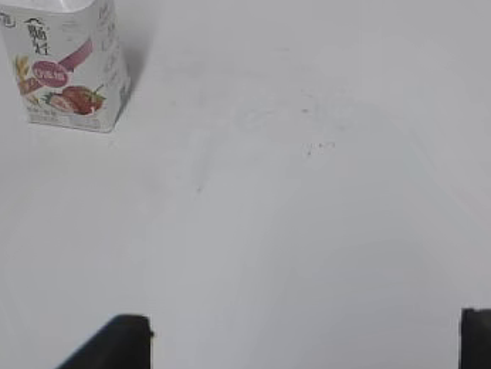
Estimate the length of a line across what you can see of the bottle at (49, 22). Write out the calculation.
Real size ≈ 6.1 cm
Edges: (2, 31), (113, 11)
Size in pixels = √((113 − 2)² + (31 − 11)²) = 113 px
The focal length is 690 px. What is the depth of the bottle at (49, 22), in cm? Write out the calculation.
Depth = focal length × real size / size in pixels = 690 × 6.1 / 113 = 37.2 cm
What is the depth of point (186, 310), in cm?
38.8
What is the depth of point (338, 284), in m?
0.404
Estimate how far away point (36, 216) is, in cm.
41.8
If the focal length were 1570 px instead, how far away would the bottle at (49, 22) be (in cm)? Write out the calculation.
Depth = focal length × real size / size in pixels = 1570 × 6.1 / 113 = 84.8 cm
